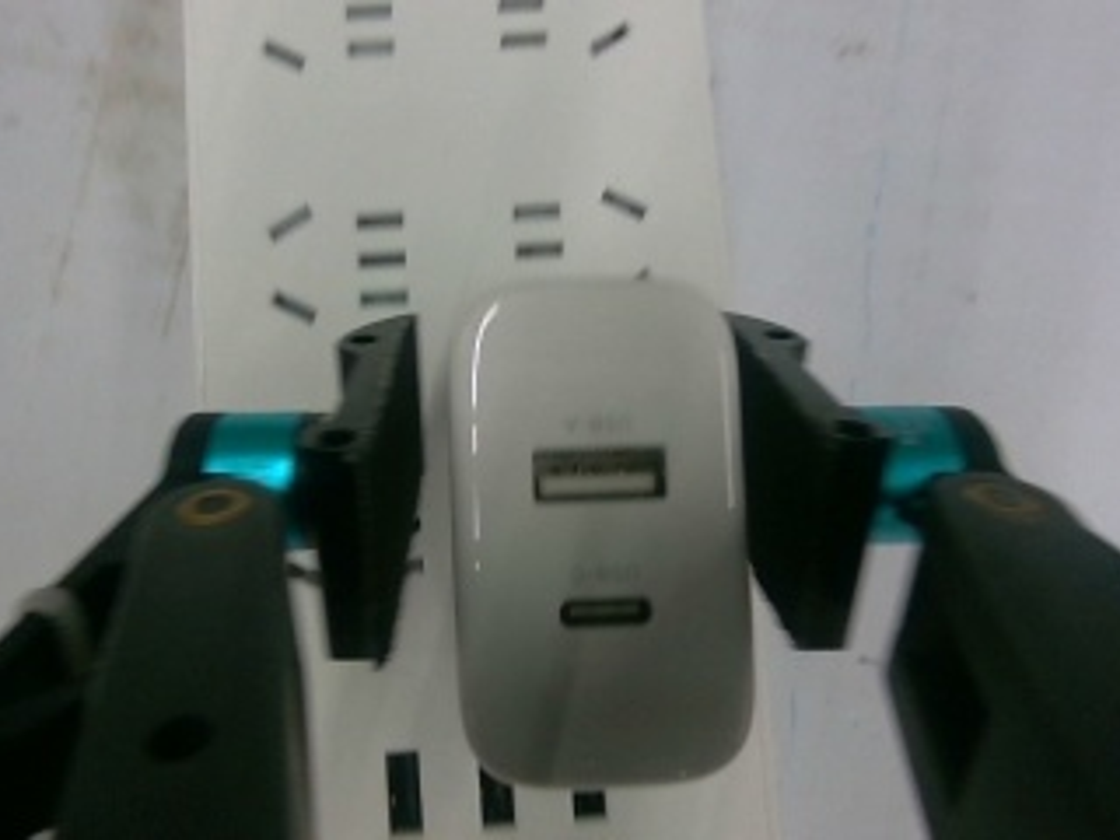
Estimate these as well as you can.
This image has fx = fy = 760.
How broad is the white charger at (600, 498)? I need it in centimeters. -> Around 3.3 cm, I'd say.
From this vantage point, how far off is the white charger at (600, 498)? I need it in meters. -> 0.088 m or so.
